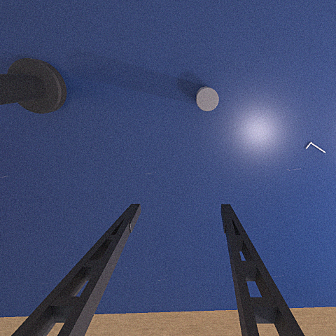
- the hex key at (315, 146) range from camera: 400 millimetres
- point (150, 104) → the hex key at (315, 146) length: 337 millimetres
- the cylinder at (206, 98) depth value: 334 millimetres
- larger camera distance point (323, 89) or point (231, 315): point (231, 315)
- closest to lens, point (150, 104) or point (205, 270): point (150, 104)
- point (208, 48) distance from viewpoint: 366 millimetres
